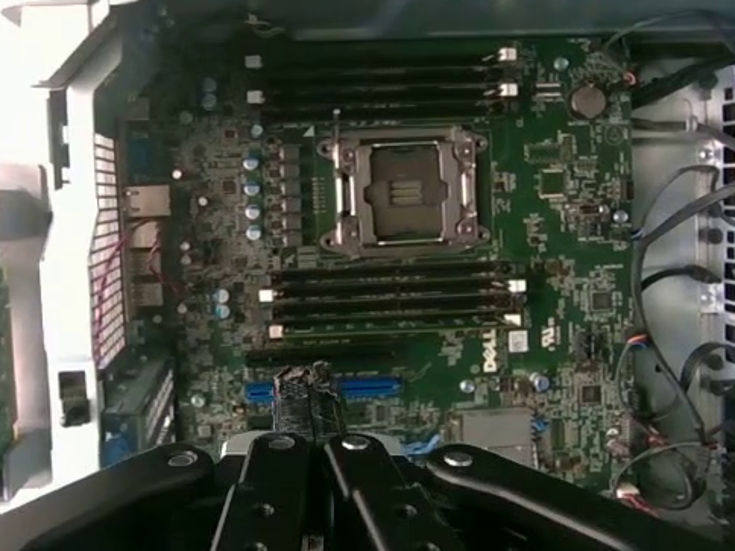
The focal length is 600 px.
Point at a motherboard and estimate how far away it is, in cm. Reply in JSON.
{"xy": [397, 211], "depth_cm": 35.7}
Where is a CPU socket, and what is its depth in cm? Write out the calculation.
Position in the image: (407, 179)
Opposite edges: (336, 194), (474, 189)
Size in the image = √((474 - 336)² + (194 - 189)²) = 138 px
Physical size ≈ 8.3 cm
Distance from the camera = focal length × physical size / size in the image = 600 × 8.3 / 138 = 36.1 cm
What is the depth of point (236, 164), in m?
0.355
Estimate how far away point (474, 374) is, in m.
0.367
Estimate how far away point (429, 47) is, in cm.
35.4
